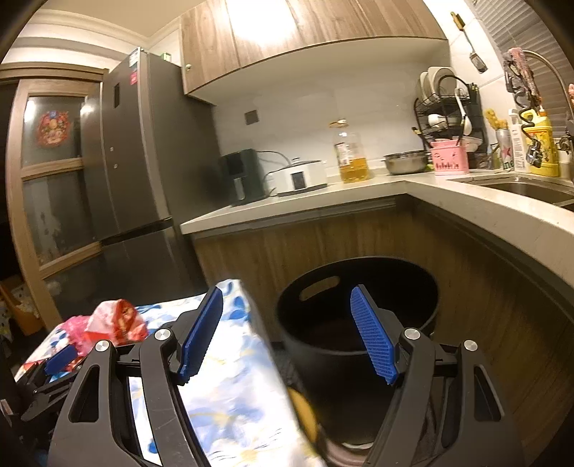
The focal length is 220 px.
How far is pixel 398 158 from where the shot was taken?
980mm

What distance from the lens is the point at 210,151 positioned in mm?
1289

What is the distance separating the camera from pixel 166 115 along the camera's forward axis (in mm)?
892

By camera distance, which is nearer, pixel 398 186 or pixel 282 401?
pixel 282 401

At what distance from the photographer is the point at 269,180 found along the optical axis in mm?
1338

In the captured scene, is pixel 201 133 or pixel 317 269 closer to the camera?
pixel 317 269

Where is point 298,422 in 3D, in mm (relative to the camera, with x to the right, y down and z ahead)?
(14, 200, 175)

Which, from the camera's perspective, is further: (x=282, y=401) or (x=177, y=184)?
(x=177, y=184)

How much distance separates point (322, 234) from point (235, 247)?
1.246 feet

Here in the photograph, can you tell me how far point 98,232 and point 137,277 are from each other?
0.44 m

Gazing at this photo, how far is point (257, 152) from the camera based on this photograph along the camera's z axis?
1.35m

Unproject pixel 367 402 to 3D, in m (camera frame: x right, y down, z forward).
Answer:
(0.098, 0.199, 0.195)

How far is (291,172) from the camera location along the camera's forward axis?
1.03m

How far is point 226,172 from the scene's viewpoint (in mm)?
1183

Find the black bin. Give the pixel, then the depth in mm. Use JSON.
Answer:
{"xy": [326, 374], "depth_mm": 193}

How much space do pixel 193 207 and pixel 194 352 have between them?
3.679ft

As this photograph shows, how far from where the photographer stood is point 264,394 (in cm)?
21.6

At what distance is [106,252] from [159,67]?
113.8 centimetres
